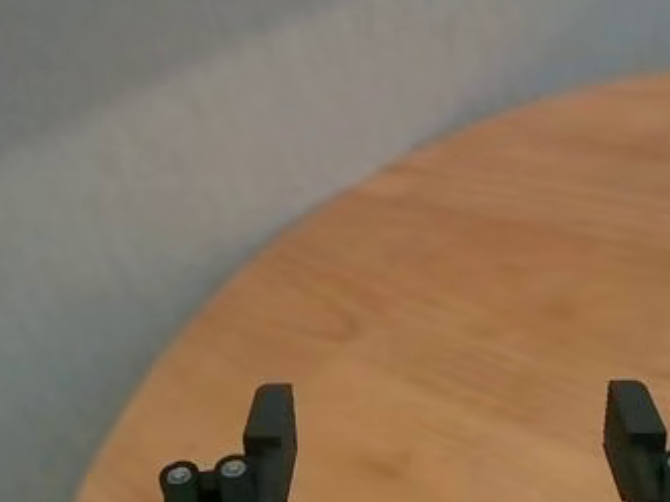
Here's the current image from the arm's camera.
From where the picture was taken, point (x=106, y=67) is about 42 cm away.
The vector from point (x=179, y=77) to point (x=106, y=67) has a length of 4 cm.
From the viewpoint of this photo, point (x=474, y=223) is 45 cm away.
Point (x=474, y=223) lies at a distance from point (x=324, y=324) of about 11 cm.
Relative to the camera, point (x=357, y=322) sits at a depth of 41 cm.
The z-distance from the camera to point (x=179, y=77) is 45 cm.
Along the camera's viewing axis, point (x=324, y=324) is 42 cm out.
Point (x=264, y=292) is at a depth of 46 cm.
